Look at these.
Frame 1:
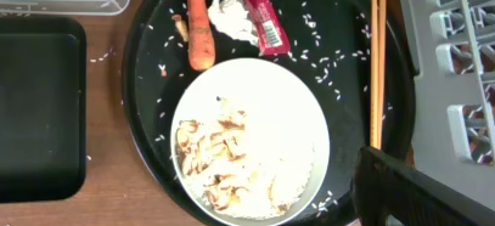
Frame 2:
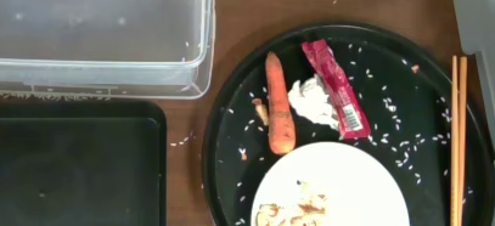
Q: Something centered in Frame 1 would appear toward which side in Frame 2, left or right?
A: right
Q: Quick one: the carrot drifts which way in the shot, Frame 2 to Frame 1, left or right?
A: left
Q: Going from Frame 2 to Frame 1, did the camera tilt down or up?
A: down
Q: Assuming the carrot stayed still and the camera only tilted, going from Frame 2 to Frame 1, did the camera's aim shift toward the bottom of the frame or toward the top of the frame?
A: toward the bottom of the frame
